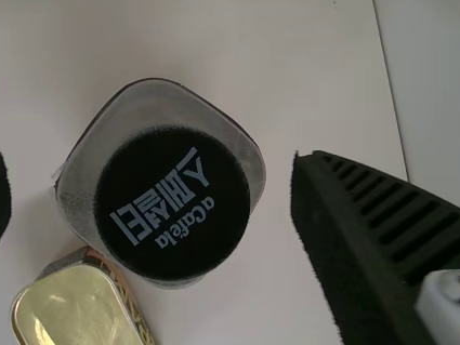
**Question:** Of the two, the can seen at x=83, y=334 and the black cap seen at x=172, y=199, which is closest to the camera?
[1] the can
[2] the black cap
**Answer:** 2

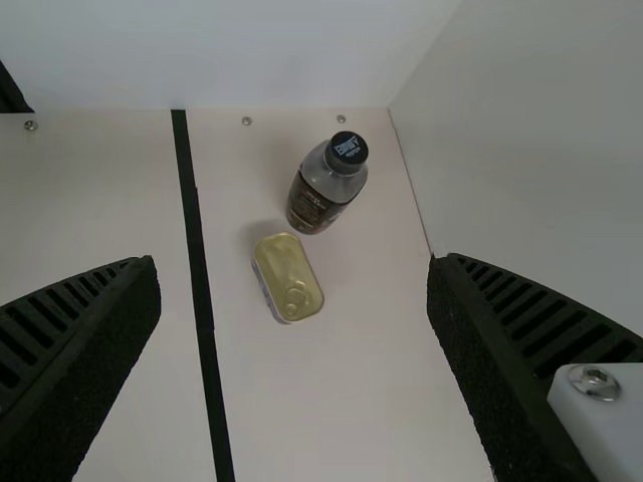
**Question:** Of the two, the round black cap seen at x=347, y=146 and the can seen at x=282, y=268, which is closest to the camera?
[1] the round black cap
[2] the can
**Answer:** 1

